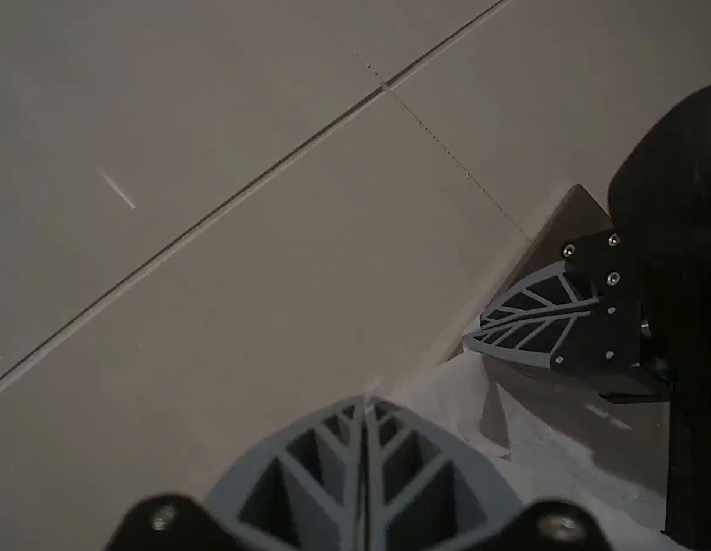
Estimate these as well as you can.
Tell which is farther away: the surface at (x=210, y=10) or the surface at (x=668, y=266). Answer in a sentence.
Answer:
Out of the surface at (x=210, y=10) and the surface at (x=668, y=266), the one further from the camera is the surface at (x=210, y=10).
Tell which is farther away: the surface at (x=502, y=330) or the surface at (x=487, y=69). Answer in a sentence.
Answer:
Out of the surface at (x=502, y=330) and the surface at (x=487, y=69), the one further from the camera is the surface at (x=487, y=69).
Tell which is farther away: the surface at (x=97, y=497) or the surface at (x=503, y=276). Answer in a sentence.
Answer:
Out of the surface at (x=97, y=497) and the surface at (x=503, y=276), the one further from the camera is the surface at (x=503, y=276).
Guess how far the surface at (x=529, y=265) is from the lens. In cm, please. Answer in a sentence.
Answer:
Seen from the camera, the surface at (x=529, y=265) lies at a depth of 29.9cm.
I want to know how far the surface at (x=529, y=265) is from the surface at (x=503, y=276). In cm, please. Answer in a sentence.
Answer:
distance from the surface at (x=529, y=265) to the surface at (x=503, y=276) is roughly 1.6cm
